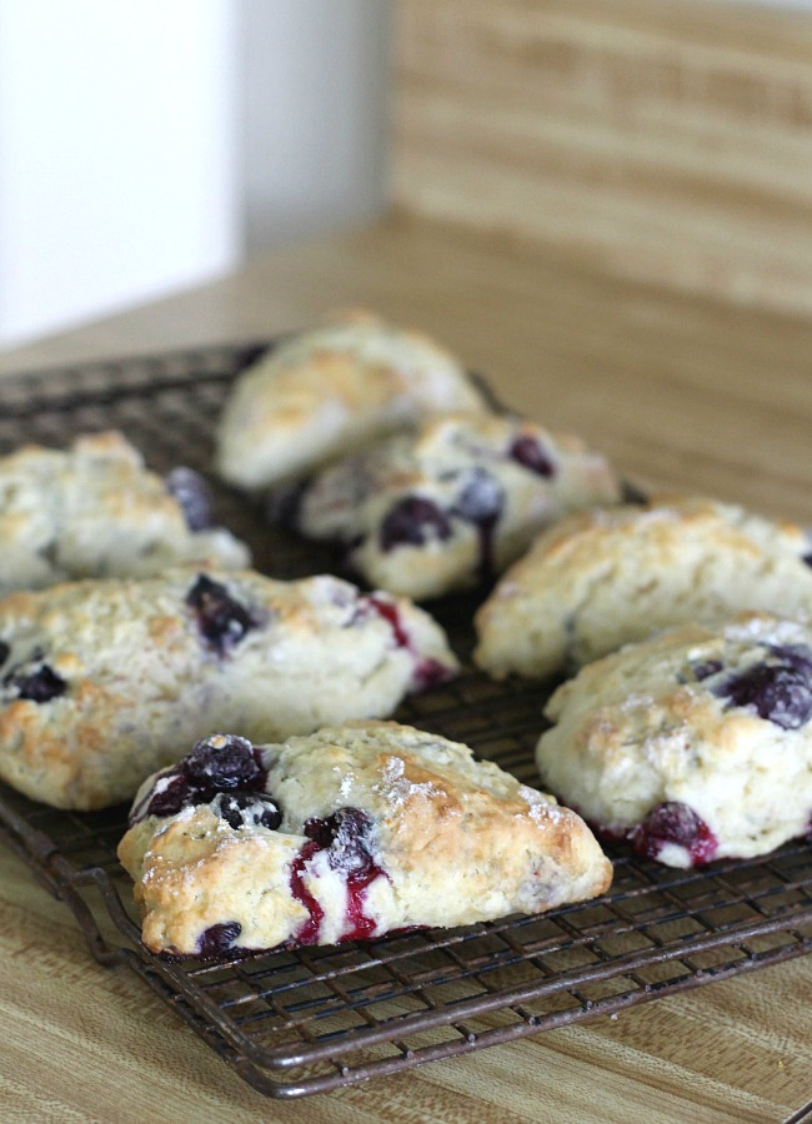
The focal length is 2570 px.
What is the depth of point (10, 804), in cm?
51.9
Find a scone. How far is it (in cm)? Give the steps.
Location: (344, 842)
Edges: (119, 849), (591, 834)
Span in the image = √((591 - 119)² + (849 - 834)²) = 472 px
Physical span ≈ 8.6 cm
Depth = focal length × physical span / span in the image = 2570 × 8.6 / 472 = 46.8 cm
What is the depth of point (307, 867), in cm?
46.0
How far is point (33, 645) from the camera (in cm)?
53.6
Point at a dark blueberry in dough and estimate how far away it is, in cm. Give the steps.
Location: (675, 832)
Edges: (637, 827), (716, 839)
Span in the image = √((716 - 637)² + (839 - 827)²) = 80 px
Physical span ≈ 1.5 cm
Depth = focal length × physical span / span in the image = 2570 × 1.5 / 80 = 48.2 cm
